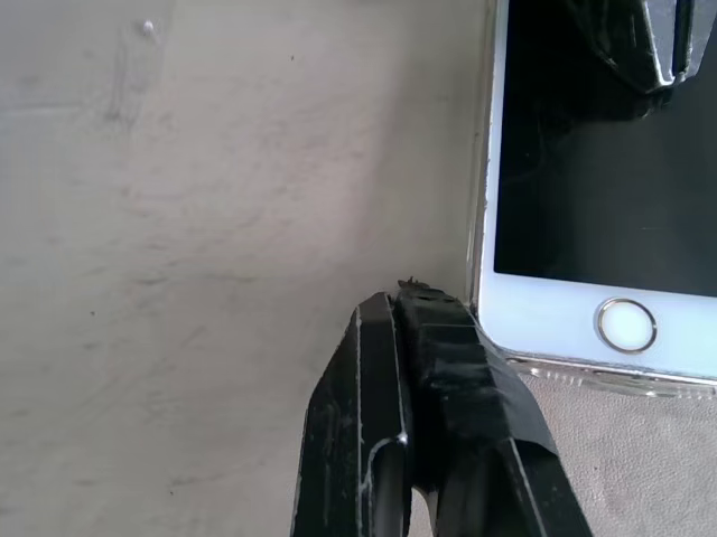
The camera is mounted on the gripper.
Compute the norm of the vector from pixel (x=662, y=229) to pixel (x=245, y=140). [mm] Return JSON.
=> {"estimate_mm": 101}
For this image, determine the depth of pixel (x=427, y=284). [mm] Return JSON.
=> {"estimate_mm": 102}
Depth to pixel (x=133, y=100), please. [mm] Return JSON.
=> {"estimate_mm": 128}
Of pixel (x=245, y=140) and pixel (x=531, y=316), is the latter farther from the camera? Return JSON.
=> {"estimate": false}
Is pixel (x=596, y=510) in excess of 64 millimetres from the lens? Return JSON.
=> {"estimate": true}
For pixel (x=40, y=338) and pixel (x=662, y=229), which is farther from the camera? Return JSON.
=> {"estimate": "pixel (x=40, y=338)"}
